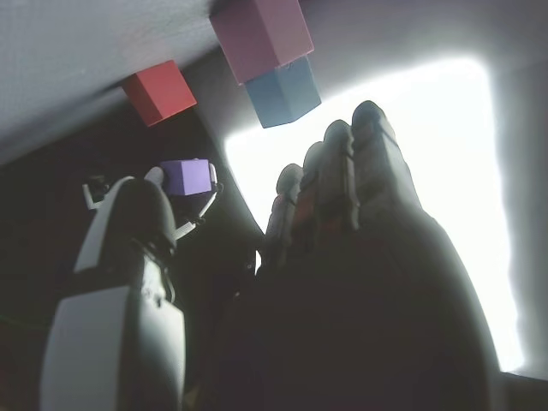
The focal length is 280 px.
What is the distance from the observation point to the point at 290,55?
27.1 centimetres

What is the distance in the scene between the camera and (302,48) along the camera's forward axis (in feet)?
0.930
